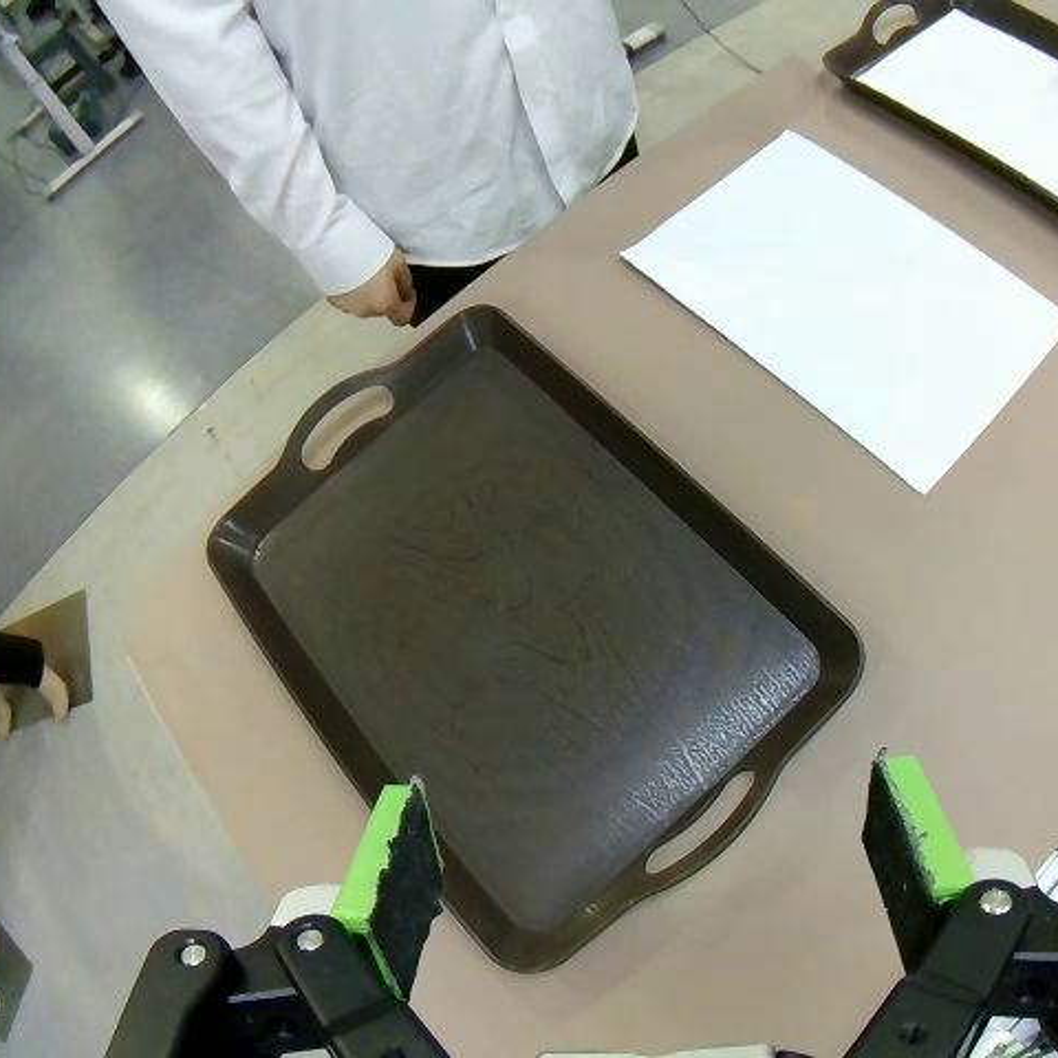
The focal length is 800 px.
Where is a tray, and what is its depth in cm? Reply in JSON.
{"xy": [501, 605], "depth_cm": 52.1}
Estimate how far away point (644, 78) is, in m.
2.005
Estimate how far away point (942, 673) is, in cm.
46.7
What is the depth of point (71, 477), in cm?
174.9
